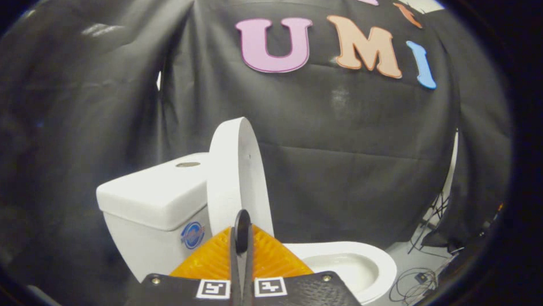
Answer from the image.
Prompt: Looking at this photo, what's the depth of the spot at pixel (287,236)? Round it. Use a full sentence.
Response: The spot at pixel (287,236) is at a depth of 73 centimetres.

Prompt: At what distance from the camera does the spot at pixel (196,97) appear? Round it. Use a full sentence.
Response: From the lens, the spot at pixel (196,97) is about 62 centimetres away.

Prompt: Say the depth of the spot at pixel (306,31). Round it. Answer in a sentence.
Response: The camera's distance to the spot at pixel (306,31) comes out to 60 centimetres.

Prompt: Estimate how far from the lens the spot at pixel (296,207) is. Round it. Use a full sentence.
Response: Seen from the camera, the spot at pixel (296,207) lies at a depth of 71 centimetres.

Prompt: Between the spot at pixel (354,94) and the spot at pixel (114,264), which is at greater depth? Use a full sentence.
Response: Between the spot at pixel (354,94) and the spot at pixel (114,264), the object deeper in the scene is the spot at pixel (354,94).

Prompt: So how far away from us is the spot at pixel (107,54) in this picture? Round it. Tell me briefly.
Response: The spot at pixel (107,54) sits 30 centimetres from the camera.

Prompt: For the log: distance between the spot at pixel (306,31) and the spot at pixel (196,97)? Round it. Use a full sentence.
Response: As the crow flies, the spot at pixel (306,31) to the spot at pixel (196,97) is 54 centimetres.

